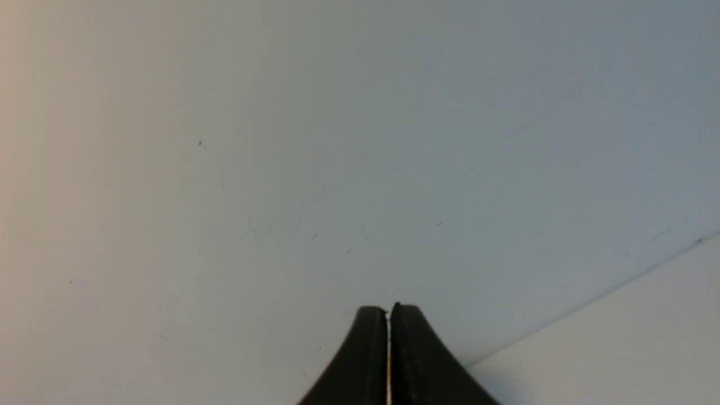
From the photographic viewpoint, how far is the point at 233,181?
1.955 feet

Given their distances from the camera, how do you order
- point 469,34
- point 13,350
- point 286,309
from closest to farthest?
point 469,34, point 286,309, point 13,350

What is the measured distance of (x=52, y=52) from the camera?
0.59 m

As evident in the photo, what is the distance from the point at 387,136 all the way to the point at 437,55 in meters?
0.10

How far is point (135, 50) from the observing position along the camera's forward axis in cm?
57.3

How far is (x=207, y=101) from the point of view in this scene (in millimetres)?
576

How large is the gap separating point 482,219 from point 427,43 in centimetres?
19.6

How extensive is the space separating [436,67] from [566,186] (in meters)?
0.19

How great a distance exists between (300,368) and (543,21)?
48.5 centimetres

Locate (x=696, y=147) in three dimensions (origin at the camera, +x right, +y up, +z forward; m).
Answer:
(0.325, 0.064, 0.512)

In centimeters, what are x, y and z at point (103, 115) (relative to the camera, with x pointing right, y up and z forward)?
(-31.2, 11.3, 59.9)

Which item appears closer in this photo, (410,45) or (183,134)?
(410,45)

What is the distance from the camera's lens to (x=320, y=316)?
625 mm

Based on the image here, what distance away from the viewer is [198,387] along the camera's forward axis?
0.68 m

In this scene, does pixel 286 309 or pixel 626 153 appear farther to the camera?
pixel 286 309

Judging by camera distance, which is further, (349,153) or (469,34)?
(349,153)

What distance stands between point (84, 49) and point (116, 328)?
349mm

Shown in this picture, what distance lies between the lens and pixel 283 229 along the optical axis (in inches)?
23.71

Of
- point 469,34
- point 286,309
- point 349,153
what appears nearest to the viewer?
point 469,34

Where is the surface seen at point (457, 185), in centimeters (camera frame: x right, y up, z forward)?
(9.5, 2.8, 55.9)

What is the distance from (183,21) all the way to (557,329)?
52.7 centimetres

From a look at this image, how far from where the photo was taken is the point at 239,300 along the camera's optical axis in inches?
25.01

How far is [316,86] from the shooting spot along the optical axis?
1.817 ft
